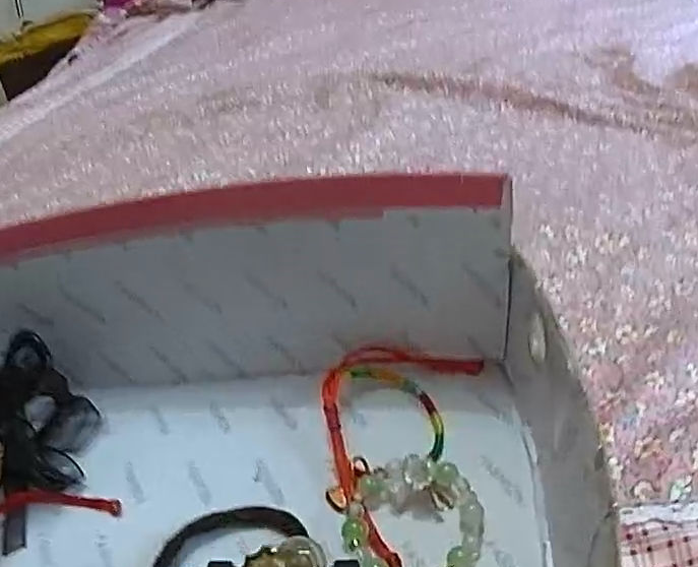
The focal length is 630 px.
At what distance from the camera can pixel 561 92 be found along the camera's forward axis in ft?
1.757

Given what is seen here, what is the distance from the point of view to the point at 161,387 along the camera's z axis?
10.16 inches

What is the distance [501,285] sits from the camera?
0.214m

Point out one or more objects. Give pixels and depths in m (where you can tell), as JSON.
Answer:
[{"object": "black hair tie", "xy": [236, 514]}, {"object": "pale green bead bracelet", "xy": [469, 530]}, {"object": "black feathery hairpiece", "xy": [12, 408], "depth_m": 0.207}, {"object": "red-orange cord", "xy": [330, 408]}, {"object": "white shoebox", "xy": [195, 215], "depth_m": 0.211}]

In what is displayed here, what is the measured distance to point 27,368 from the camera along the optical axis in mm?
224

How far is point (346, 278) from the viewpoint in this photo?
22.2 cm

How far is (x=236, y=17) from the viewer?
1243 millimetres

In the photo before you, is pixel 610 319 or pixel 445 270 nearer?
pixel 445 270

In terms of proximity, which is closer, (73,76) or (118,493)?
(118,493)

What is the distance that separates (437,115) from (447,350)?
0.309m

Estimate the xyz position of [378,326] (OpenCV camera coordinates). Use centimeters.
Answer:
(1.1, 1.6, 23.6)

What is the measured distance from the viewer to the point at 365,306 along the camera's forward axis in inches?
9.05

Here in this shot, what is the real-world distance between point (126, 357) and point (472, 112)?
363 millimetres

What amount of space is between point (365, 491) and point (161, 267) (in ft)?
0.363

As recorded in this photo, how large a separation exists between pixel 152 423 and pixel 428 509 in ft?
0.391

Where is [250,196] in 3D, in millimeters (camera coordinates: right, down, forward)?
(-32, -29, 205)

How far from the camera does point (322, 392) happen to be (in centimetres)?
24.0

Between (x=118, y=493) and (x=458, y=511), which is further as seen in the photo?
(x=118, y=493)
